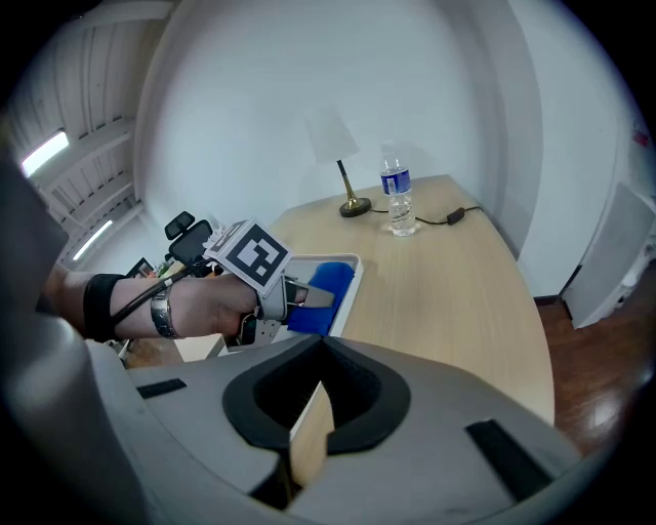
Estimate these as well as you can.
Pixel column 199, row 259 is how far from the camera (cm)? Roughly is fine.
143 cm
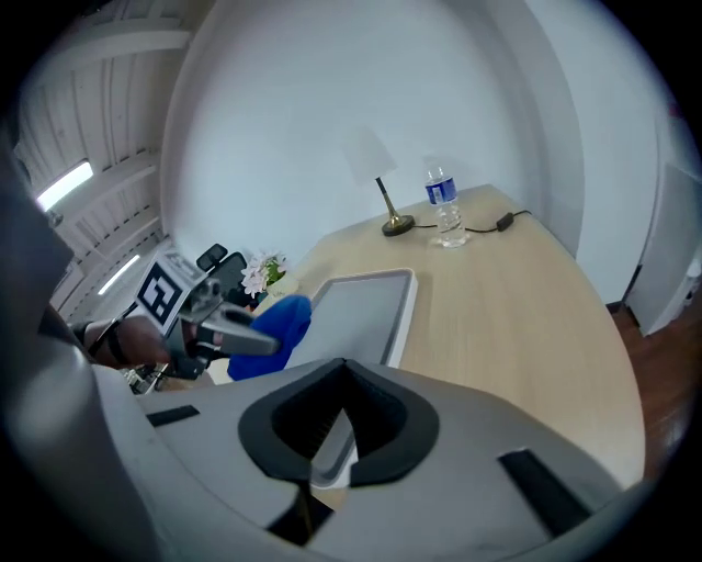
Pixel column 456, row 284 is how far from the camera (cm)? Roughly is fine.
28 cm
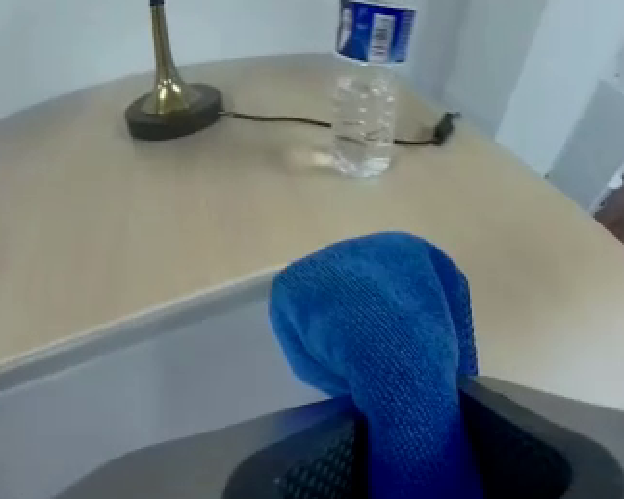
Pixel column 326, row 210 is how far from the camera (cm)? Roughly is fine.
26 cm
